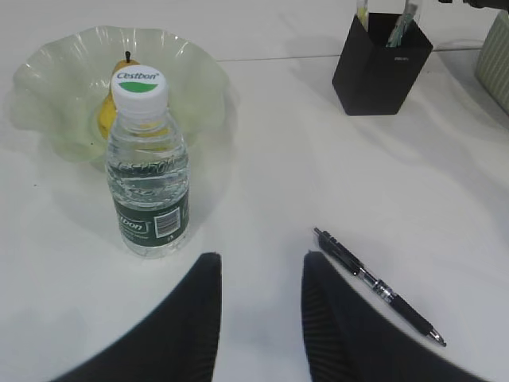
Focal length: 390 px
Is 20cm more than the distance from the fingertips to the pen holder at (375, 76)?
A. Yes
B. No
B
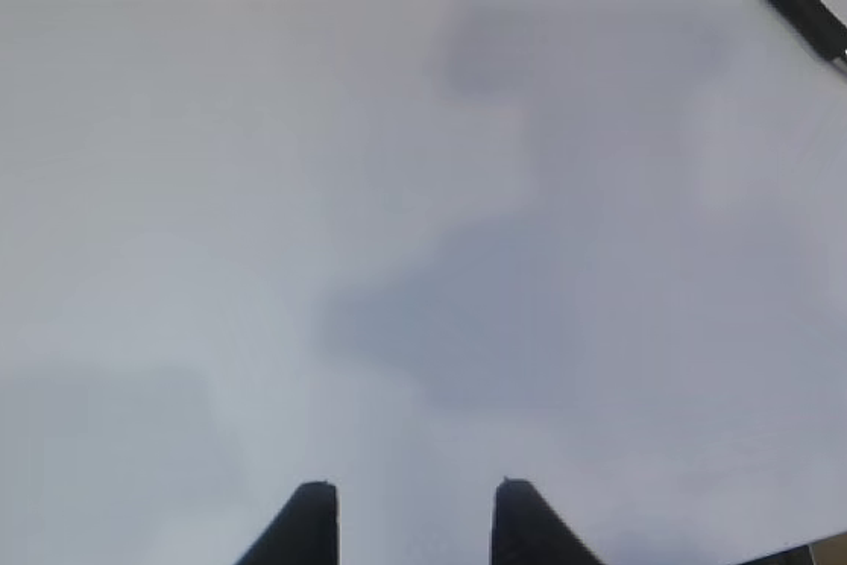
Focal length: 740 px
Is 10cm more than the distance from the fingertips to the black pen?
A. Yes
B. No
B
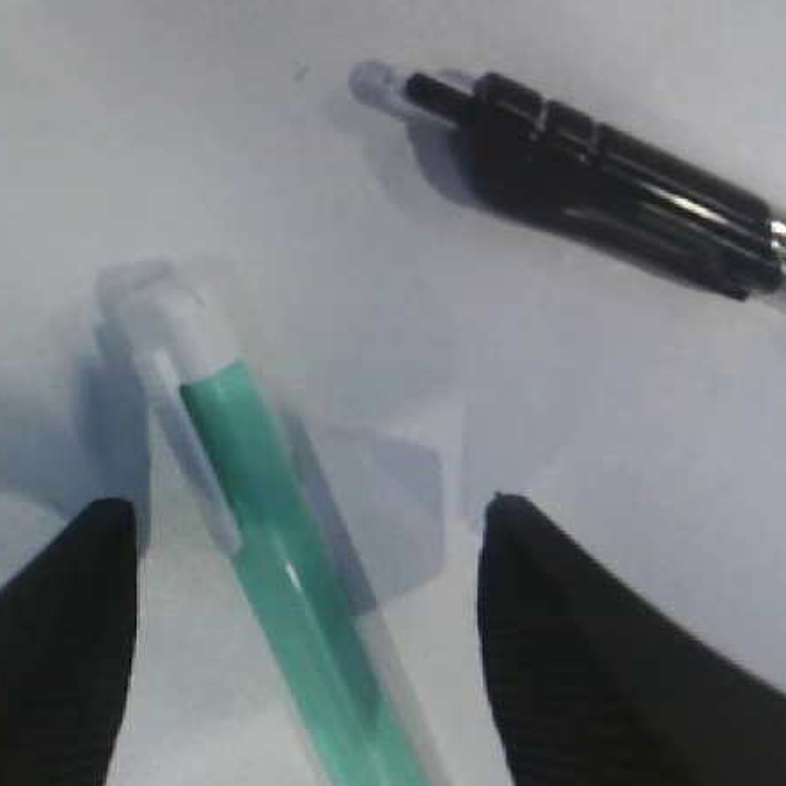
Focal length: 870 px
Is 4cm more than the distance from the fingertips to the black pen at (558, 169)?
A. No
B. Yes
A
